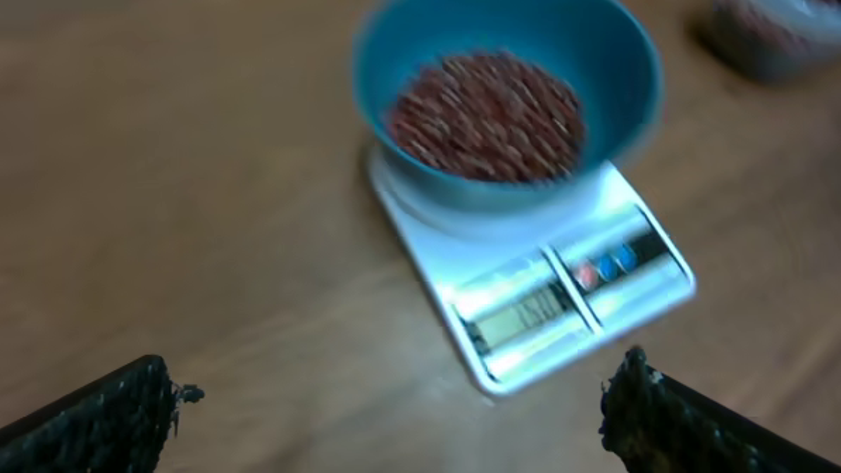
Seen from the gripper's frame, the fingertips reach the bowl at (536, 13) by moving 9 centimetres to the right, 6 centimetres up and 26 centimetres forward.
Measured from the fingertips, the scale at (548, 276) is 21 centimetres away.
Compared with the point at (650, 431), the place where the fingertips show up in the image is higher.
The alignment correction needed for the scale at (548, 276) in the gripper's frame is 9 centimetres to the right and 8 centimetres down.
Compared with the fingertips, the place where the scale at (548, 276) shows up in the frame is higher.
